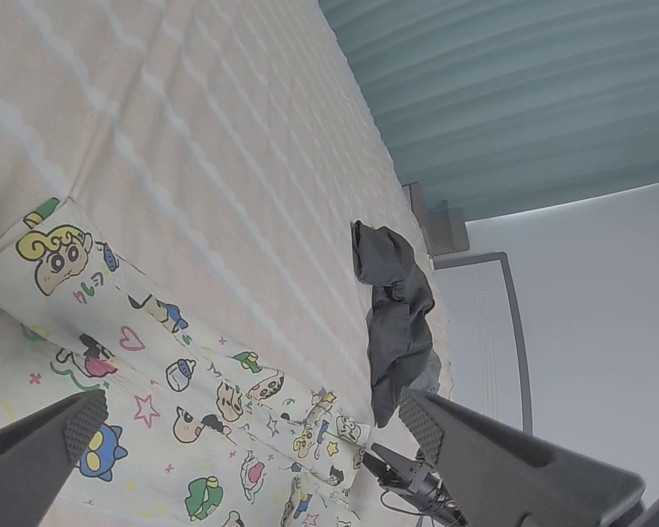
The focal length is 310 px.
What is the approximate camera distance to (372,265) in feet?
2.28

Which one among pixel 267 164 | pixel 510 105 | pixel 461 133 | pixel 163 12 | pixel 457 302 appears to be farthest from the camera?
pixel 457 302

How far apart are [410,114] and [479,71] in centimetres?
39.4

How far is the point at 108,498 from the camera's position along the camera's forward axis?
0.495 feet

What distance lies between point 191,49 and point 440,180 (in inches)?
70.99

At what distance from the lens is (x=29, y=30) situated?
126 millimetres

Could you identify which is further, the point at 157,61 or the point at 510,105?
the point at 510,105

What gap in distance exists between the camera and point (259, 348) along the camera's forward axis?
0.35 metres

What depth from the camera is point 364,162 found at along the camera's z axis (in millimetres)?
942

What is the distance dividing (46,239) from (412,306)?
2.567ft

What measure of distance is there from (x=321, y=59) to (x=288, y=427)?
2.865 ft

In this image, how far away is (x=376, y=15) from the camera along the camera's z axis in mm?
1109

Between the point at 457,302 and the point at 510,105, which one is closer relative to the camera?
the point at 510,105

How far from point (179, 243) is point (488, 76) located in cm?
160.3

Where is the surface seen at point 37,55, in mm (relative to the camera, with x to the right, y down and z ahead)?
(-210, -158, 136)

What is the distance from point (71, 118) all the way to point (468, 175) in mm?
1971

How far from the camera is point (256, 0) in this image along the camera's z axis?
1.581 ft

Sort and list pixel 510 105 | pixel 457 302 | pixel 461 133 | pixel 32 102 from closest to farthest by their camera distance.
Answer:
pixel 32 102, pixel 510 105, pixel 461 133, pixel 457 302

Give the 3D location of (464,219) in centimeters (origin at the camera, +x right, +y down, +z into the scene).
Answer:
(93.1, -28.4, 211.9)

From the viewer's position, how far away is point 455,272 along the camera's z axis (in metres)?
1.87

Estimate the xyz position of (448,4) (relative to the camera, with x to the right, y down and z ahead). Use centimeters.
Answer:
(55.4, -103.7, 104.3)

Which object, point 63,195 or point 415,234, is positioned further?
point 415,234

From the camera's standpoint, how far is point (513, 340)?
57.05 inches
